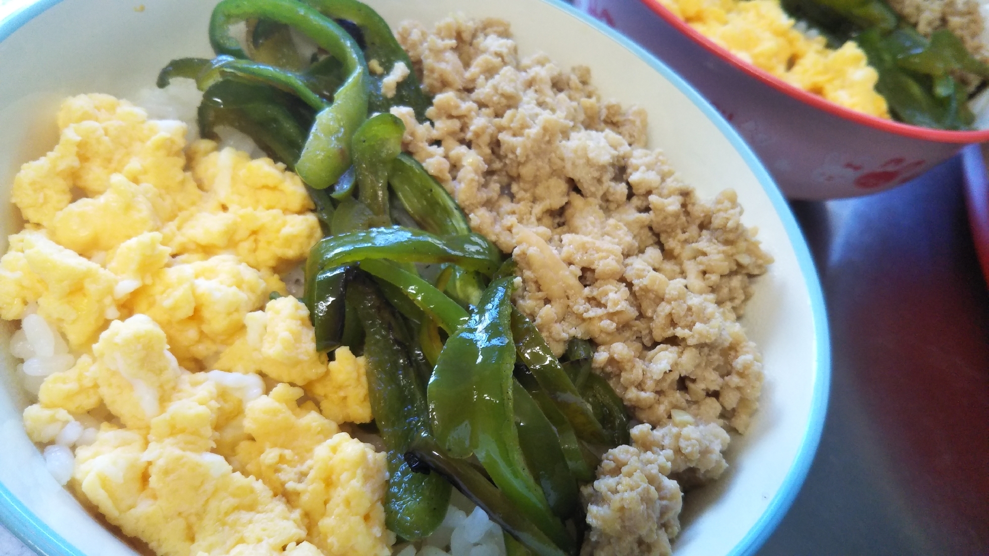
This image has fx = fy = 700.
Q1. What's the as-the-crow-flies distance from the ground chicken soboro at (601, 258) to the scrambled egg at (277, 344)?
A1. about 6.4 cm

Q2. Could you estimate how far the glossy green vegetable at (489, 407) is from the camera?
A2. about 11.6 cm

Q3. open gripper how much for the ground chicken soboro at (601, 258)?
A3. about 5.0 cm

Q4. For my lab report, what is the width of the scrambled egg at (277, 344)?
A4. about 1.7 cm

